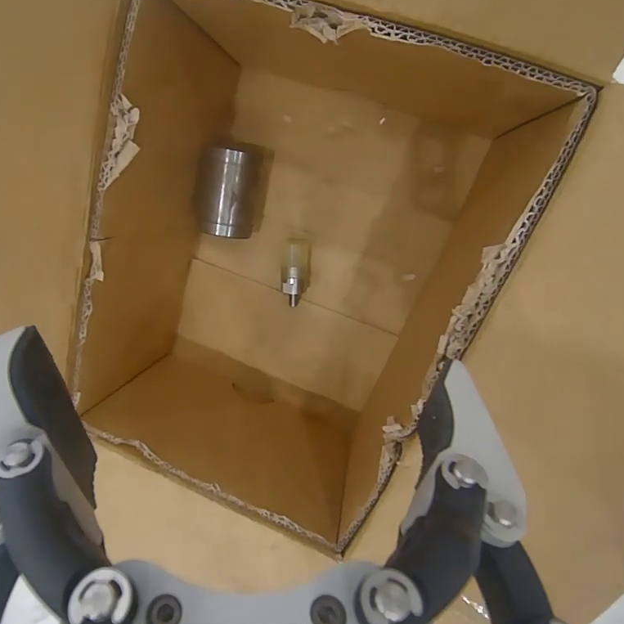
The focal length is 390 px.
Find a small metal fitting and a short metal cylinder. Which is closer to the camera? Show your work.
Small metal fitting: pixel (293, 271), depth ≈ 35.5 cm
Short metal cylinder: pixel (227, 190), depth ≈ 31.9 cm
Comparison: 31.9 < 35.5
Answer: short metal cylinder
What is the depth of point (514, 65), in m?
0.169
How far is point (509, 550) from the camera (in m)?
0.083
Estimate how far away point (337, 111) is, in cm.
32.0
